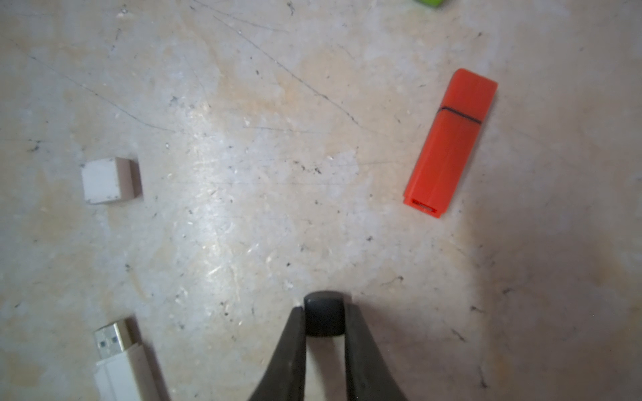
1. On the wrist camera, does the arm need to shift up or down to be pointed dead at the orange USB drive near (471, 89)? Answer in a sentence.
Aiming the end effector at the orange USB drive requires, in the camera image, a move up.
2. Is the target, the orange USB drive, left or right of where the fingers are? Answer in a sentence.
Relative to the gripper, the orange USB drive is on the right.
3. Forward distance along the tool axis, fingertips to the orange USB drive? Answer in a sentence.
The fingertips would draw even with the orange USB drive after a forward move of 3.7 centimetres.
